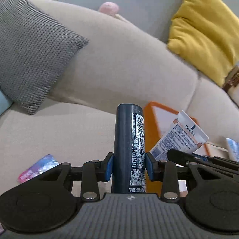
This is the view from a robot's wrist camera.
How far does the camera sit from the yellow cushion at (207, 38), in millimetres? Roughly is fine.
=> In this image, the depth of the yellow cushion at (207, 38) is roughly 404 millimetres.
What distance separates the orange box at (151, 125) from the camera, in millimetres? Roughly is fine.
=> The orange box at (151, 125) sits 322 millimetres from the camera.
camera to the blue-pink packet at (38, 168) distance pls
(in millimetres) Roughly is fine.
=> The distance between the lens and the blue-pink packet at (38, 168) is 234 millimetres.
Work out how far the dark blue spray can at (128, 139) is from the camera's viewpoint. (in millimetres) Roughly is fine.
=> From the viewpoint of this photo, the dark blue spray can at (128, 139) is 138 millimetres away.
